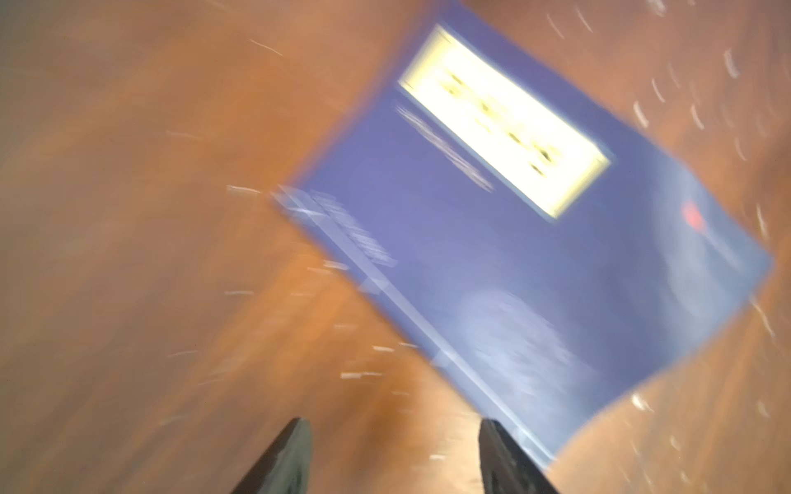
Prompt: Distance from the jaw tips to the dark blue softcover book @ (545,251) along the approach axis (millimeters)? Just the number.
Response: 77

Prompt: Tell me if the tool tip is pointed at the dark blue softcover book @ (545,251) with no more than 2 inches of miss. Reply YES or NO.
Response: NO

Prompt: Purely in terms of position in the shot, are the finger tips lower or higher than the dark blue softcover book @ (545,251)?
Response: lower

